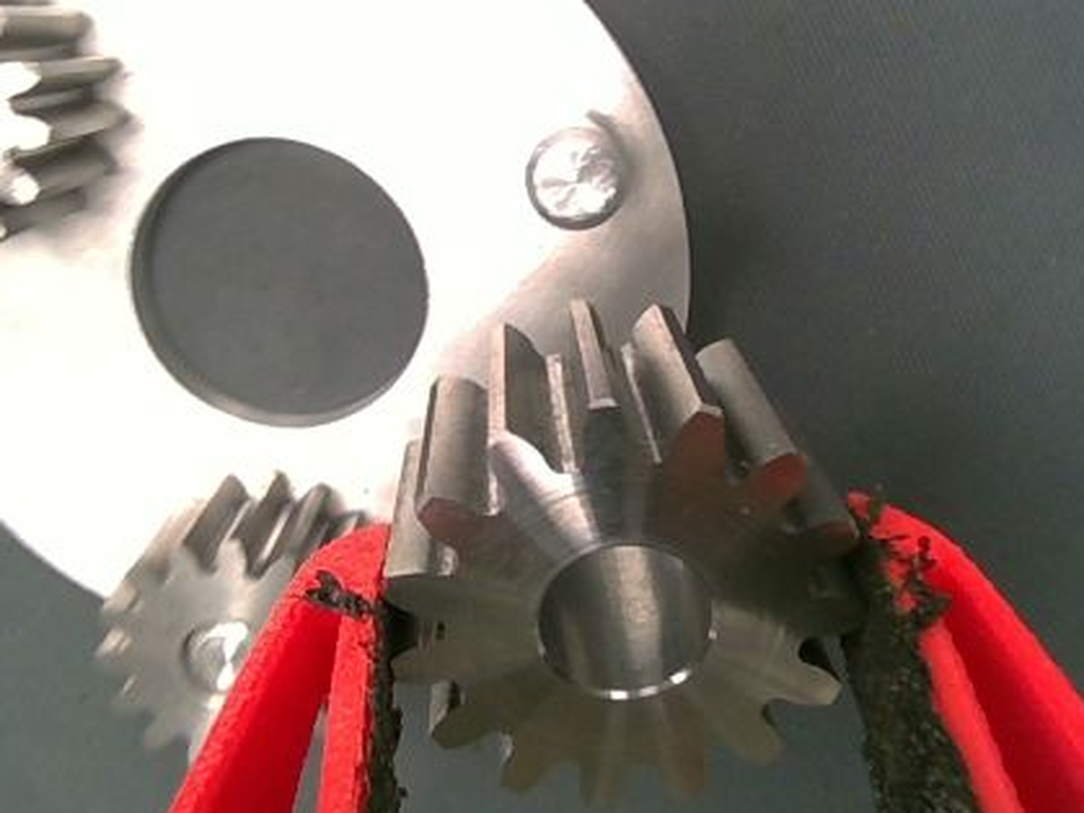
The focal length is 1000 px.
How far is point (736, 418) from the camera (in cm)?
8.7
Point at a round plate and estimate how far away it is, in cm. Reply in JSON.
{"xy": [324, 3], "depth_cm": 15.3}
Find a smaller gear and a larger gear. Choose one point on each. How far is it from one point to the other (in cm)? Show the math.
Smaller gear: at (192, 601), depth ≈ 15.1 cm
Larger gear: at (617, 537), depth ≈ 8.0 cm
Offset in the image plane ≈ 6.5 cm
Depth offset = 15.1 - 8.0 = 7.1 cm
Total distance = sqrt(offset in the image plane^2 + depth offset^2) = sqrt(6.5^2 + 7.1^2) = 9.6 cm
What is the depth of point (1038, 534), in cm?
18.5
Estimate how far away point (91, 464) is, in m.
0.174
